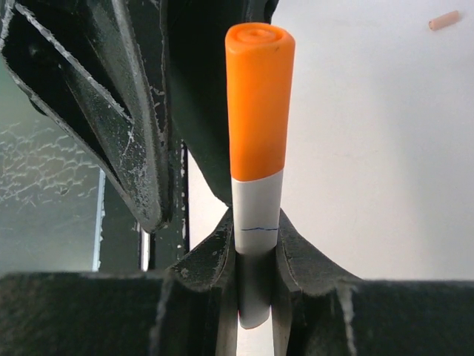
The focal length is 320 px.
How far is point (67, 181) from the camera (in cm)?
45.5
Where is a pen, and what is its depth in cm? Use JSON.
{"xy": [257, 215], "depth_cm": 8.4}
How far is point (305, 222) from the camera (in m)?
0.352
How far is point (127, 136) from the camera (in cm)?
10.2
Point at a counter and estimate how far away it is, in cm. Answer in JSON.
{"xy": [425, 148], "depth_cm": 34.4}
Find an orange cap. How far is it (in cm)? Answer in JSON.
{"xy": [258, 104], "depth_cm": 5.9}
